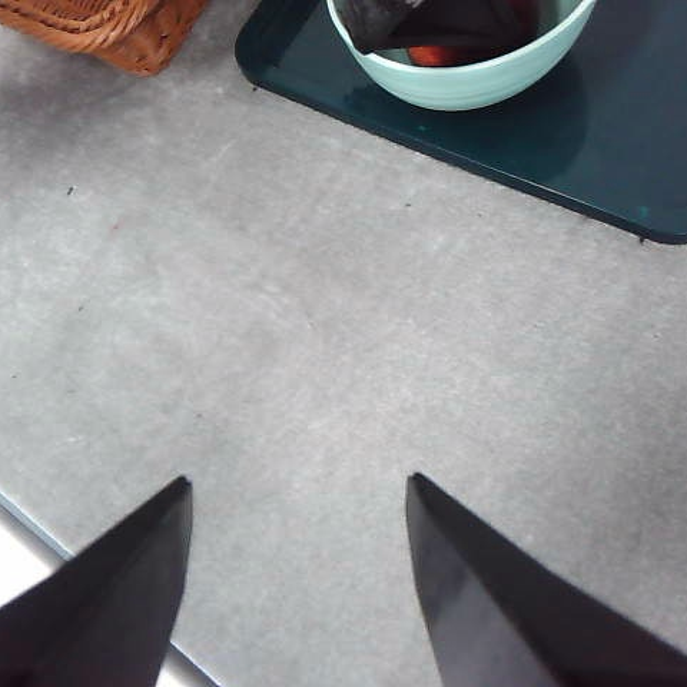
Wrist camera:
Please find the distance between the basket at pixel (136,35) and the gripper's fingertips.
(a) 26.5 inches (b) 12.3 inches
(b) 12.3 inches
How far do I shift left or right to line up with the teal bowl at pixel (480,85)?
(a) right: 3.0 inches (b) left: 3.0 inches
(a) right: 3.0 inches
Up-down offset from the TCP line to the teal bowl, per the wrist camera?
(a) down: 2.9 inches (b) up: 2.9 inches
(b) up: 2.9 inches
Advance the TCP 12 inches along its approach direction: would it remain short of the teal bowl?
(a) No (b) Yes
(a) No
